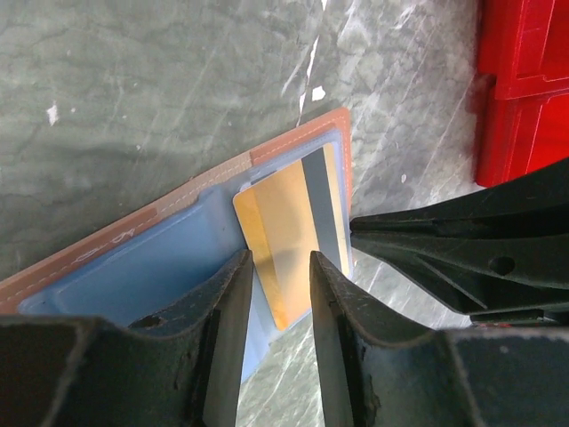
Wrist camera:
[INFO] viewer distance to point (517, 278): 14 centimeters
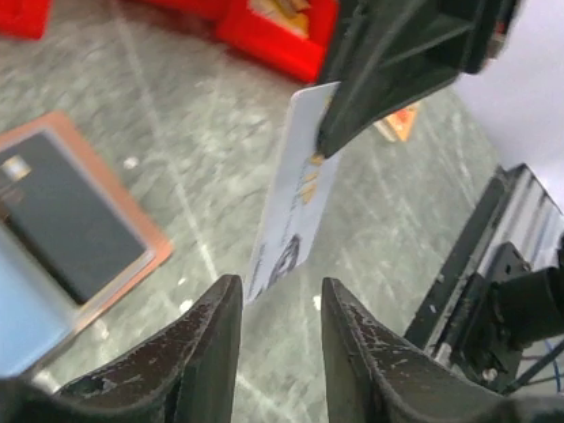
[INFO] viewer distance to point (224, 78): 42 centimeters
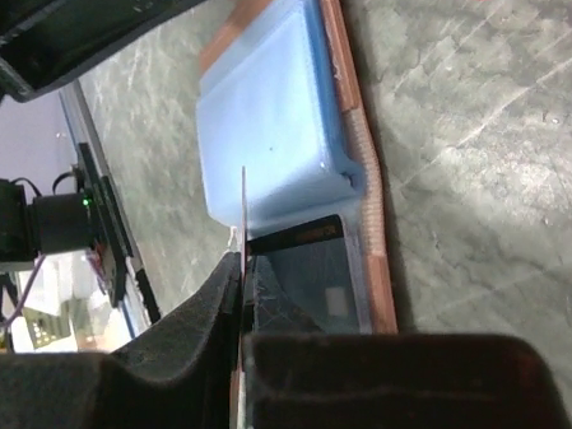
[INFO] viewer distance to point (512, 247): 11 centimeters
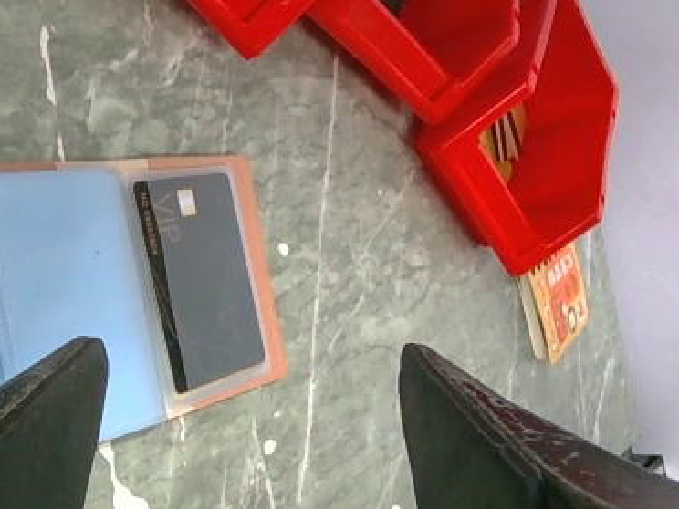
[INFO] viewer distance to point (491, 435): 10 centimeters
